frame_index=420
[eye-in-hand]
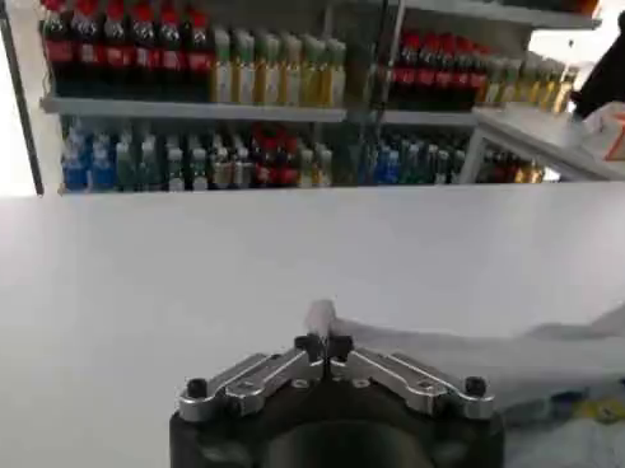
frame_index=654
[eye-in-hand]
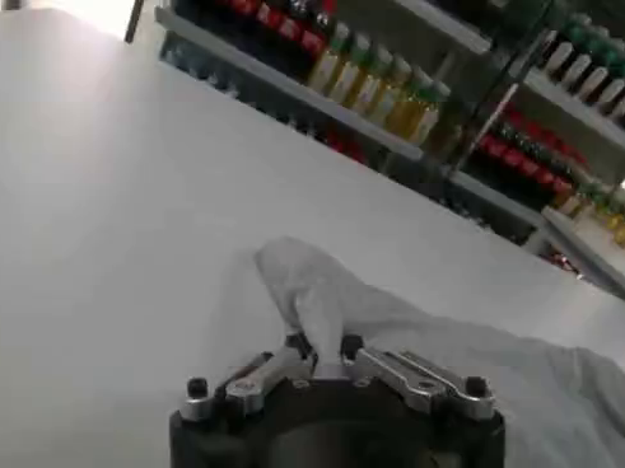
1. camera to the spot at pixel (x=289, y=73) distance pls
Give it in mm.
1247 mm
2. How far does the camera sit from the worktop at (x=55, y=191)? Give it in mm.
227 mm
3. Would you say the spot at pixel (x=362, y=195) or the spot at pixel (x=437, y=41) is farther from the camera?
the spot at pixel (x=437, y=41)
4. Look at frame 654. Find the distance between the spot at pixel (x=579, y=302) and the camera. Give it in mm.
592 mm
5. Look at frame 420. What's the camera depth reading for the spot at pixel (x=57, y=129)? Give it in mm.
1380 mm
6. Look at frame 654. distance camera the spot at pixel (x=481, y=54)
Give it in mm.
1278 mm
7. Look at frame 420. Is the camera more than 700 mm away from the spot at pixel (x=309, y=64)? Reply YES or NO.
YES
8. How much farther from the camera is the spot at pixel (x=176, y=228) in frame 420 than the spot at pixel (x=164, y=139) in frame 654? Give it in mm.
143 mm
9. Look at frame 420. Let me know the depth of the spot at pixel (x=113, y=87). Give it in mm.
1173 mm
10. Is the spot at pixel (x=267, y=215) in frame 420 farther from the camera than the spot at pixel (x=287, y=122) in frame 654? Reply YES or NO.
NO
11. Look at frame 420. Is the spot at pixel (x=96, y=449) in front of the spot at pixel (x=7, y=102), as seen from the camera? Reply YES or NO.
YES
